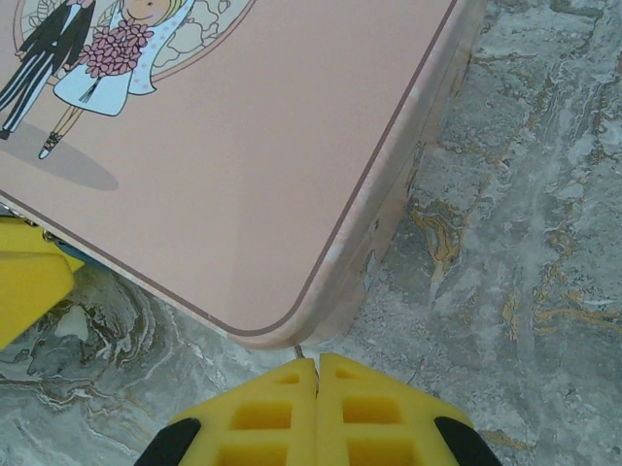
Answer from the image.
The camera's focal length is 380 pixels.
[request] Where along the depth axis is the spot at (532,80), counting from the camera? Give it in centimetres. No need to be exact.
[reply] 19 centimetres
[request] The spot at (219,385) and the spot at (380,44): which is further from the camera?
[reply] The spot at (219,385)
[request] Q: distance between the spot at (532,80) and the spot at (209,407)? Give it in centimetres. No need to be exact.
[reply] 21 centimetres
